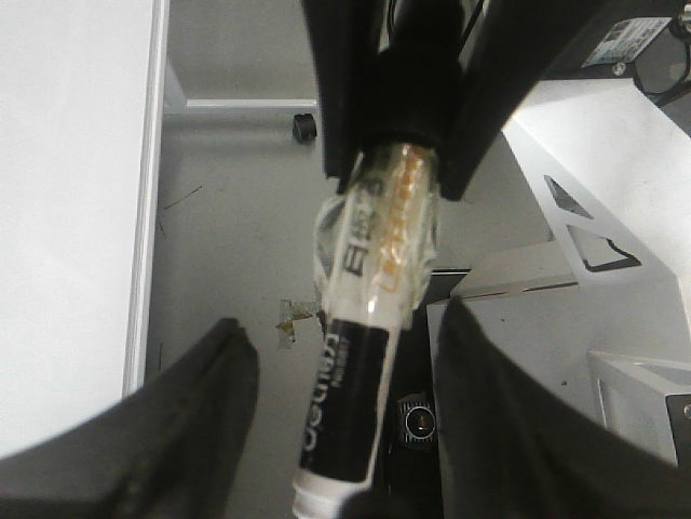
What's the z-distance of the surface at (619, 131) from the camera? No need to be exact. Close to 40 centimetres.
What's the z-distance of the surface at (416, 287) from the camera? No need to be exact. Close to 11 centimetres.
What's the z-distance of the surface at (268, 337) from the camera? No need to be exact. Close to 105 centimetres.
